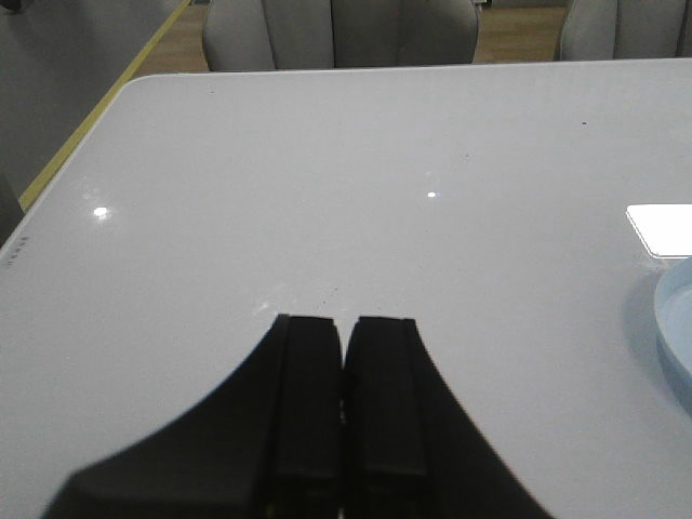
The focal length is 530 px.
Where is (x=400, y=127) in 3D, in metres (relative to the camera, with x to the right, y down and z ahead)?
(0.067, -0.135, 0.661)

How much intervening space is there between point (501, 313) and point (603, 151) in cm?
27.8

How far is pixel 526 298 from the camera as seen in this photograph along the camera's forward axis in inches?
17.25

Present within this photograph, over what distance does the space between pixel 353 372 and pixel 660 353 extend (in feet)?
1.239

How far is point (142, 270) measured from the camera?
488mm

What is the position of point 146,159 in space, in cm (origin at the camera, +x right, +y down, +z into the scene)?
(-23.8, -9.0, 63.2)

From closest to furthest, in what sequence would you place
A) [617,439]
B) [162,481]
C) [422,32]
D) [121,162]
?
[162,481], [617,439], [121,162], [422,32]

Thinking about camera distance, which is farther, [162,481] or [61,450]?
[61,450]

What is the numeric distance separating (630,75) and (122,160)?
0.672 meters

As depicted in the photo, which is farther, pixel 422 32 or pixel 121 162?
pixel 422 32

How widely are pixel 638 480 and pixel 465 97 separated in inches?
19.93

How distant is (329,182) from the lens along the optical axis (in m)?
0.579

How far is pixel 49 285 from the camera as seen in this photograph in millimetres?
479

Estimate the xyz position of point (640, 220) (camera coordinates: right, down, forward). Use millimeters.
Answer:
(277, -14, 504)

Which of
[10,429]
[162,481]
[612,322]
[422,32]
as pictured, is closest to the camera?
[162,481]

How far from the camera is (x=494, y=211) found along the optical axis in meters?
0.526

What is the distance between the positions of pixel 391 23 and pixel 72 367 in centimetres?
79.6

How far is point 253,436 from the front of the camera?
7.3 centimetres

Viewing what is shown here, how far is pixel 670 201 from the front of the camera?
1.710ft

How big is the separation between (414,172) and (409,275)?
15.9 centimetres

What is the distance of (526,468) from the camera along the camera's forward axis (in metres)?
0.334

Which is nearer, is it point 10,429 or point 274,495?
point 274,495

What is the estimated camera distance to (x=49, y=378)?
40.3 cm
